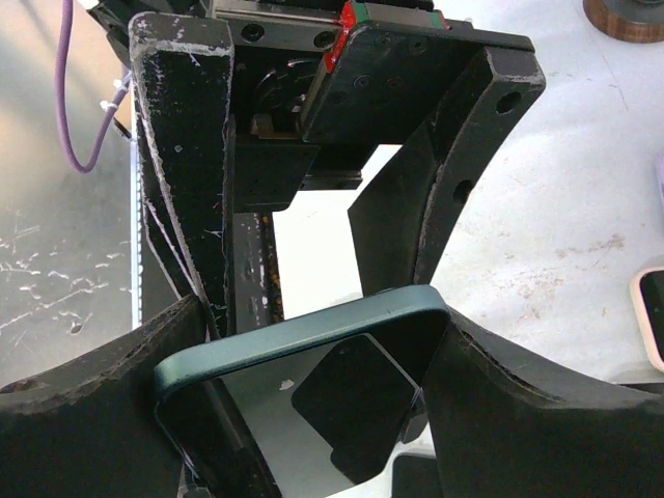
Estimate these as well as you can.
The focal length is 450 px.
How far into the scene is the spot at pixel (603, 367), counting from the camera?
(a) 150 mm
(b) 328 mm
(b)

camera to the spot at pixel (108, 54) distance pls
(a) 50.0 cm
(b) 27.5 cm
(a)

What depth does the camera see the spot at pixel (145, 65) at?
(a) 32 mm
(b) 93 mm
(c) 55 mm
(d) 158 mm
(b)

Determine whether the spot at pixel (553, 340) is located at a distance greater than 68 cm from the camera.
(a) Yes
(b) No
(b)

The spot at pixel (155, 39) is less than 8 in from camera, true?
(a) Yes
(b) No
(a)

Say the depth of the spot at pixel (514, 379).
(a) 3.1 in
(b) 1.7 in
(a)

